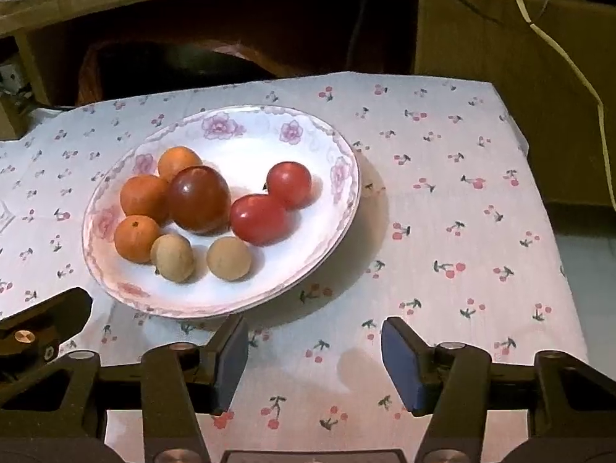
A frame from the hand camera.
Drawing a vertical divider line midway between the orange located at (135,236) and the red tomato located at (259,218), which side of it is the red tomato located at (259,218) on, right or left?
=> right
If this photo were mirrored by mistake, on which side of the red tomato located at (259,218) would the orange located at (135,236) appear, right or left?
=> right
